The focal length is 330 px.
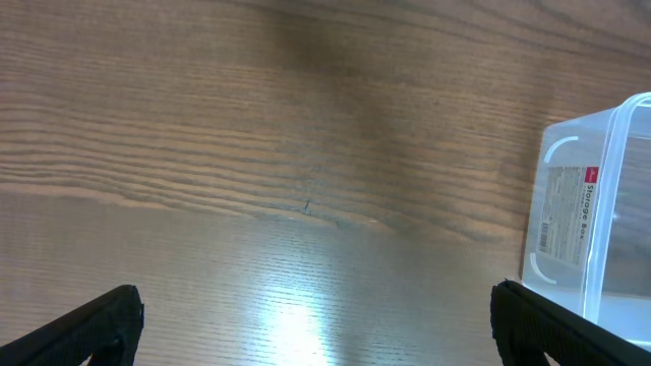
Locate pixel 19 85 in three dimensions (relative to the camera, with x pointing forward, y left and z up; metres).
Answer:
(0.308, 0.290, 0.093)

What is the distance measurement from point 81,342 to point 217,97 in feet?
0.902

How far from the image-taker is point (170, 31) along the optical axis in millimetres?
308

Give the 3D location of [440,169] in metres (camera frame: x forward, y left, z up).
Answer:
(0.320, -0.110, 0.015)

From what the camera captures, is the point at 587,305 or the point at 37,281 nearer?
the point at 587,305

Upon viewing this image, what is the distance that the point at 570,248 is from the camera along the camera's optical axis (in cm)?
24.8

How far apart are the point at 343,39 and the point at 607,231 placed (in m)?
0.259

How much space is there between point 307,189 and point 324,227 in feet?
0.132

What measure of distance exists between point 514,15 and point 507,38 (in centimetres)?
2.2

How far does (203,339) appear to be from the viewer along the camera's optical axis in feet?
1.067

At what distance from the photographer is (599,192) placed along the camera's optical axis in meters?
0.220

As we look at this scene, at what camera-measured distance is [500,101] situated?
31.7 centimetres

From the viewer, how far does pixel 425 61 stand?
314 mm

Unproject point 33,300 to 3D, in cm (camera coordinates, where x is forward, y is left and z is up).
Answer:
(32.0, 28.9, -11.4)

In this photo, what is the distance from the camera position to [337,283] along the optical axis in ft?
1.065

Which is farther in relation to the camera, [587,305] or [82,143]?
[82,143]

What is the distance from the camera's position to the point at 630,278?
1.089ft

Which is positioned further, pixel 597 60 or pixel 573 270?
pixel 597 60

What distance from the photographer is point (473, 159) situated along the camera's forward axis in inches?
12.61

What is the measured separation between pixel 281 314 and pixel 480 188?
0.232 m

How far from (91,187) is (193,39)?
0.173 meters
